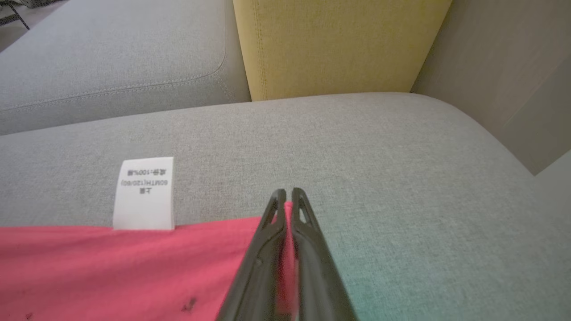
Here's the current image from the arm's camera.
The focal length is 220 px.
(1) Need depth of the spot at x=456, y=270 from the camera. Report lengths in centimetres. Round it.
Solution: about 15cm
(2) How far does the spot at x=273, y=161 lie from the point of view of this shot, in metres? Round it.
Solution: about 0.20m
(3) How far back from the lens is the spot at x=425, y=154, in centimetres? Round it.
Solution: about 22cm
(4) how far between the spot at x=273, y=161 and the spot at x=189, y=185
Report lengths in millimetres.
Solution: about 75mm
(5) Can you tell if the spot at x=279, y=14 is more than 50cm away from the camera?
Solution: no
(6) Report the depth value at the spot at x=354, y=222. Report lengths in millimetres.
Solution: about 164mm
